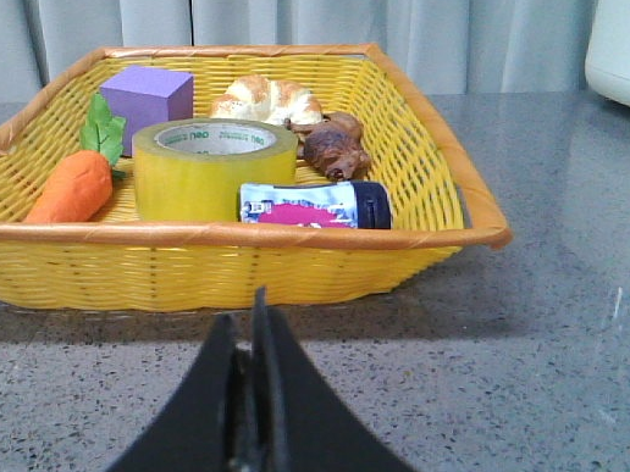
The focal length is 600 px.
how far is the purple block in front of gripper along the direction its pointing
Measure in centimetres. Round it.
Roughly 37 cm.
Relative to my gripper, is the yellow tape roll on the left or the right?
Left.
Which side would I find the purple block on relative to my fingers, left or right?
Left.
From the fingertips, how far forward (along the gripper axis) is the yellow tape roll, in centimetres? Round it.
Roughly 24 cm.
